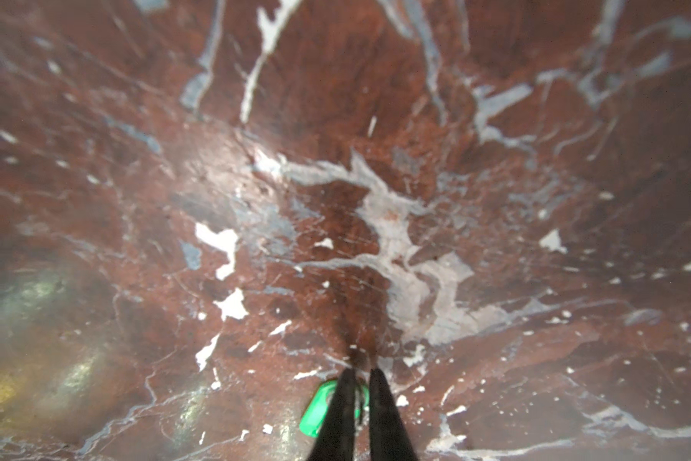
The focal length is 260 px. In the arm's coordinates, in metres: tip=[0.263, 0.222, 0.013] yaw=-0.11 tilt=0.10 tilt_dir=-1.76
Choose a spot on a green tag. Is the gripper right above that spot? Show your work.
Green tag: at (311, 423)
Spot straight below the gripper: (356, 364)
Gap right in the image ≈ -0.021 m
Gap up in the image ≈ -0.040 m
Image right, in the arm's axes = (cos(yaw), sin(yaw)) = (cos(-0.11), sin(-0.11)) = (0.994, -0.110)
Image up, in the arm's axes = (-sin(yaw), cos(yaw)) = (0.110, 0.994)
Move = gap right × image right + gap up × image up = -0.021 × (0.994, -0.110) + (-0.040) × (0.110, 0.994) = (-0.025, -0.037) m
Goal = tip + move = (0.263, 0.222) + (-0.025, -0.037) = (0.238, 0.185) m
Length of the move = √((-0.025)² + (-0.037)²) = 0.045 m
Lined up (within 0.02 m)? 0.045 ≥ 0.02, so no
